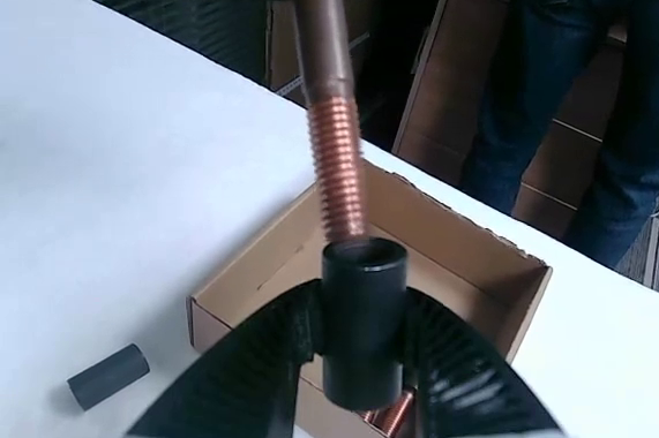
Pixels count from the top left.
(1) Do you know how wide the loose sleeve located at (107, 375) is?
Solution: approx. 1.8 cm
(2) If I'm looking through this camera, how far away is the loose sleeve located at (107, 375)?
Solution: approx. 26.1 cm
